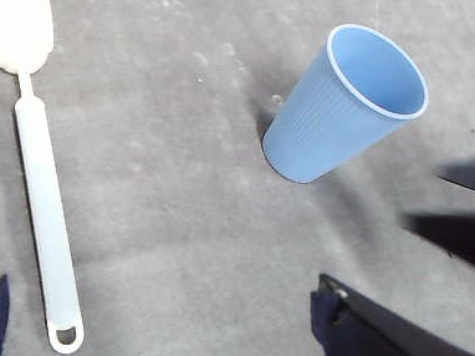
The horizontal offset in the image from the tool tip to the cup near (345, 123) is 0.127 meters right.
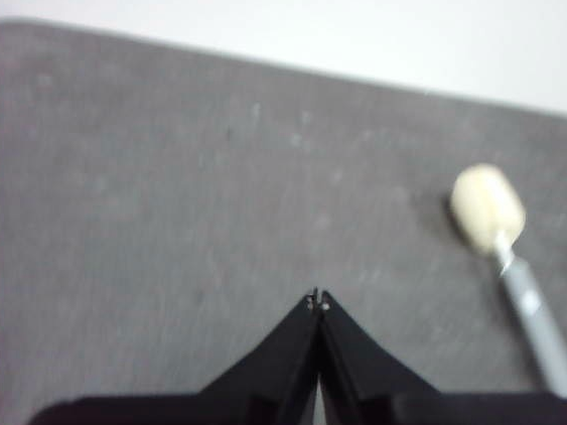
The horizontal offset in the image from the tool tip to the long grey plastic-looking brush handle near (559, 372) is 0.165 meters right.
